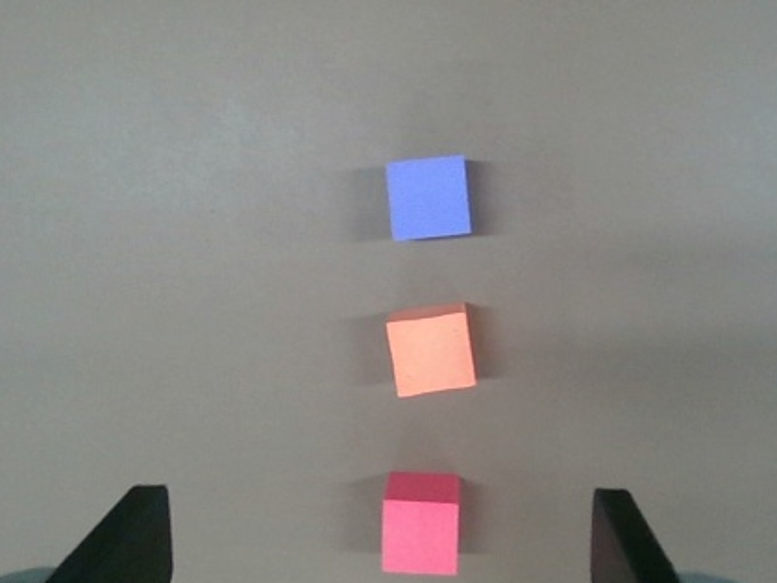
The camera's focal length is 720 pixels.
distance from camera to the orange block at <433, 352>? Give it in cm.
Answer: ~54.4 cm
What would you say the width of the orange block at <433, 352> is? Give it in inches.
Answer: ~2.4 in
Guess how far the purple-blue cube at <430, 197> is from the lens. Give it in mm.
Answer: ~552 mm
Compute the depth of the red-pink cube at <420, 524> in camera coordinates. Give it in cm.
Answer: ~57.5 cm
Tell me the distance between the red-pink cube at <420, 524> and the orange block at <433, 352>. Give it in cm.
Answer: ~14.7 cm
